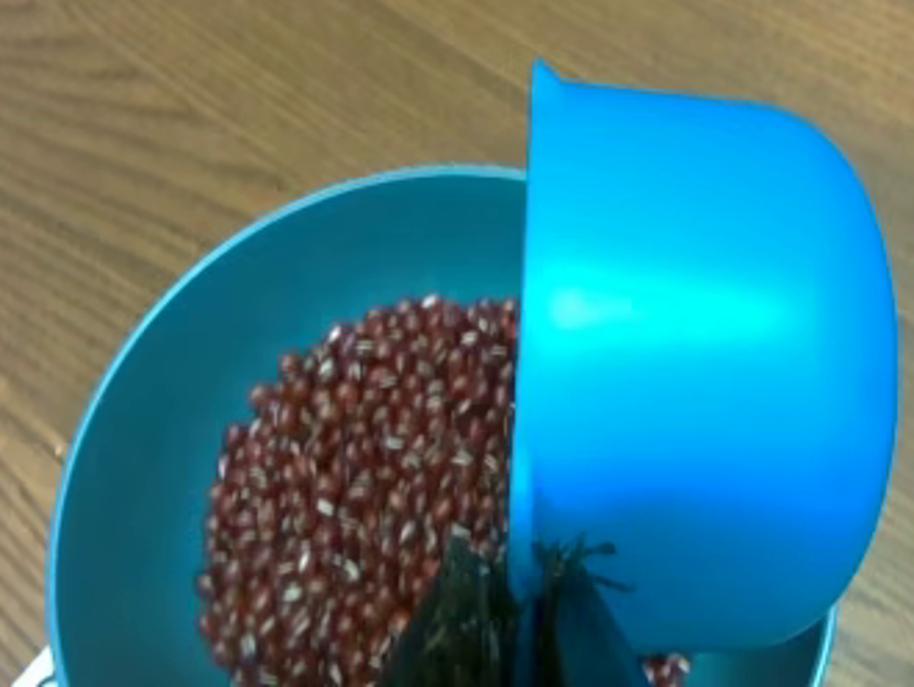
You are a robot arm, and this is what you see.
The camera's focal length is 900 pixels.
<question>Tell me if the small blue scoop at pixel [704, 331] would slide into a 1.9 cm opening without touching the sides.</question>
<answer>No</answer>
